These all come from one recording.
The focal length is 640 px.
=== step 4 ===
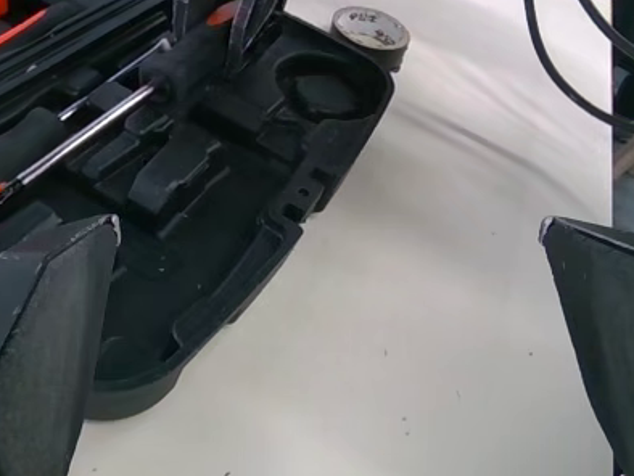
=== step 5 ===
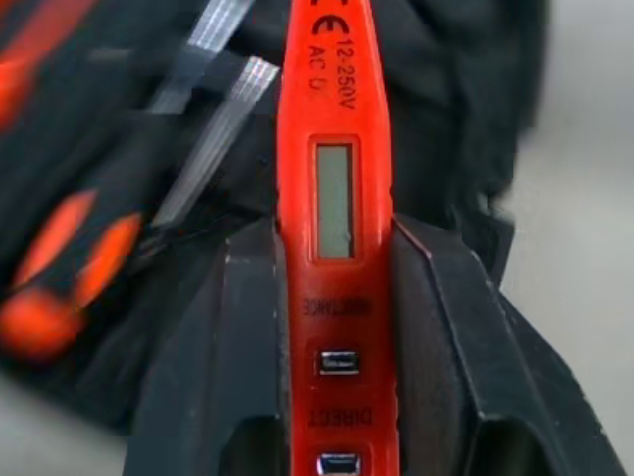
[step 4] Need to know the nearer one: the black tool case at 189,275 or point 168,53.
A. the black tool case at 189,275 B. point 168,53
A
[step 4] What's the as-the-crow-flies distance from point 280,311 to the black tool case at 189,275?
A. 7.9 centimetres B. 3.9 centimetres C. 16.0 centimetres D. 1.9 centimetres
B
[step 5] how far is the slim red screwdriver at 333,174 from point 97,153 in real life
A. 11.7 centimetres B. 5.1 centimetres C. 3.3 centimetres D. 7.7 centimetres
A
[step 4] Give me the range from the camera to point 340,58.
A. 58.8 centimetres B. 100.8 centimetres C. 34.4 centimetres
C
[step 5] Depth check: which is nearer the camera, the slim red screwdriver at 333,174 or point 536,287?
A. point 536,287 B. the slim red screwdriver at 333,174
B
